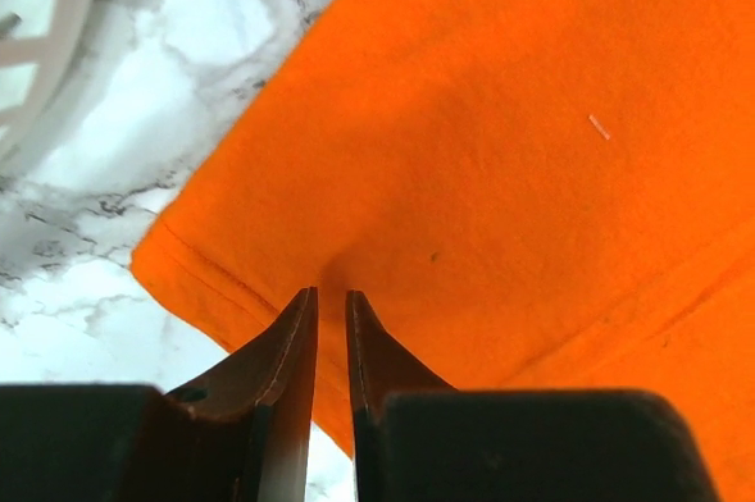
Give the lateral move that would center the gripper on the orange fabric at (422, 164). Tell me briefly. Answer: Something like 1.0in right.
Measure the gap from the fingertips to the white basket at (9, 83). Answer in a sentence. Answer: I'd put it at 3.9in.
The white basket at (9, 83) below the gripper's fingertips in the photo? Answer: No.
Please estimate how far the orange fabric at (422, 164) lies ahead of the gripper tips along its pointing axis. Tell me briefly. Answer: Roughly 0.9in ahead of the tips.
